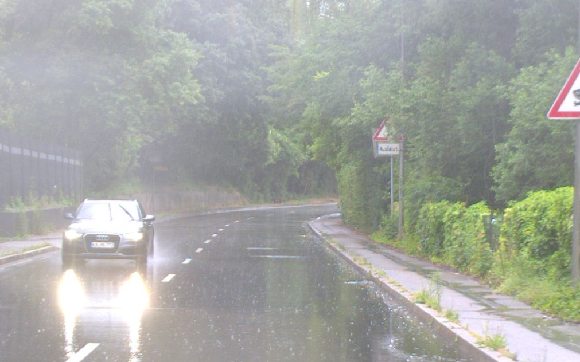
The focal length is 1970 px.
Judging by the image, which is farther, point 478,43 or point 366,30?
point 366,30

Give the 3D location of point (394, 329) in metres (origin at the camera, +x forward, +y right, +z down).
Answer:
(53.32, 2.83, 4.01)

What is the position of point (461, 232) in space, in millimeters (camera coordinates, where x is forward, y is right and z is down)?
(42372, 3705, 1097)

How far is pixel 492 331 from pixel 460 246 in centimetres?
2153

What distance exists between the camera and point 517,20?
5144 centimetres

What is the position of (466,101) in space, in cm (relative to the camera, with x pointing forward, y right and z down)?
(4613, 413, -186)

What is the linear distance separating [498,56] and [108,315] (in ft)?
34.1

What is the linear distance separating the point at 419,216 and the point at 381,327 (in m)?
11.1

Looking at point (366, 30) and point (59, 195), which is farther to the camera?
point (59, 195)

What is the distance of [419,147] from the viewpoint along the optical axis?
53.0m

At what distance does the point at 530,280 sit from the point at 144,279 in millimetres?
16323

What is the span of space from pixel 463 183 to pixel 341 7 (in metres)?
24.9

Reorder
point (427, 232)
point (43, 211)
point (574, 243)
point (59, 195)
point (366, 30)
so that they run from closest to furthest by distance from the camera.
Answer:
point (574, 243), point (427, 232), point (43, 211), point (366, 30), point (59, 195)

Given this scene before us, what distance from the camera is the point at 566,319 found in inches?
919

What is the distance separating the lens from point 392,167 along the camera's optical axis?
64134 millimetres

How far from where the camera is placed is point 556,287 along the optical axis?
2590cm

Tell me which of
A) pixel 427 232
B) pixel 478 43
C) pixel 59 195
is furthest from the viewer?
pixel 59 195

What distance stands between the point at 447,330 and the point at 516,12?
2419 centimetres

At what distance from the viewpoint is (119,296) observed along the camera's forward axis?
4339cm

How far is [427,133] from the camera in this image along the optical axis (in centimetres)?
5092

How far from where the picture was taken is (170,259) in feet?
148

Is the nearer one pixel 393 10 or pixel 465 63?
pixel 465 63

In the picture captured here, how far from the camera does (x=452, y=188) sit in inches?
1879
